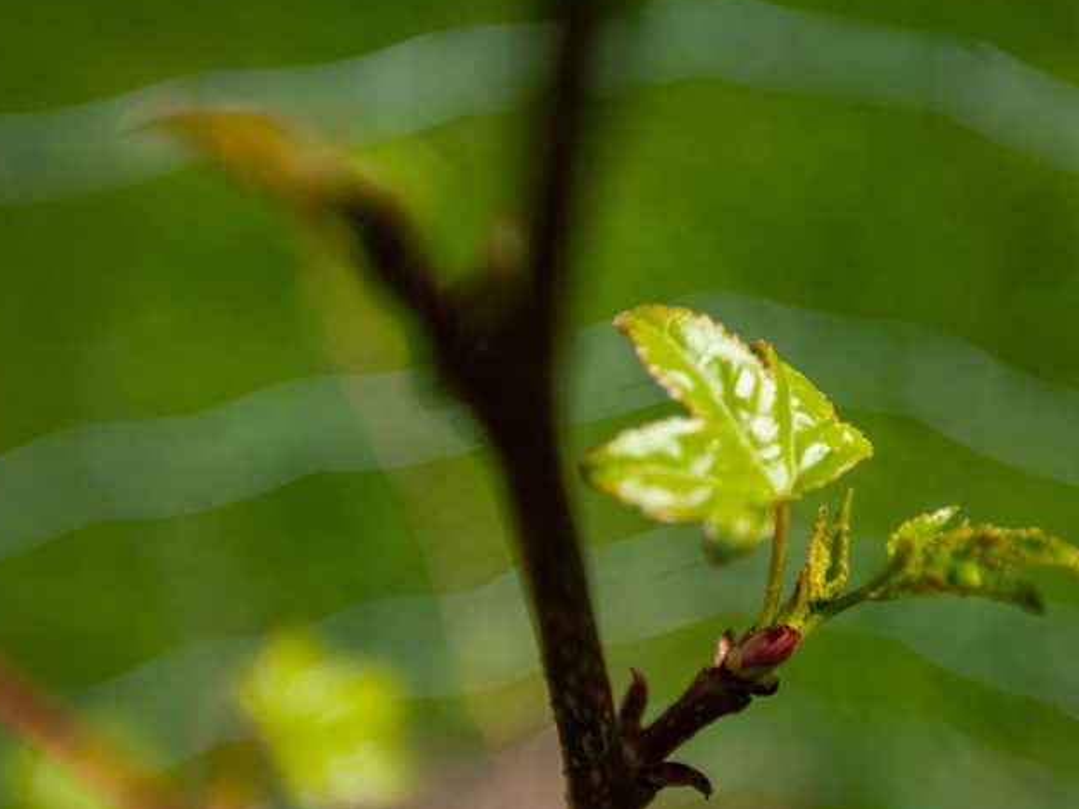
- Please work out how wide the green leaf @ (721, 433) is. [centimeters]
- 2.5 centimeters.
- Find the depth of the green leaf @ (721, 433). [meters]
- 0.171 meters.
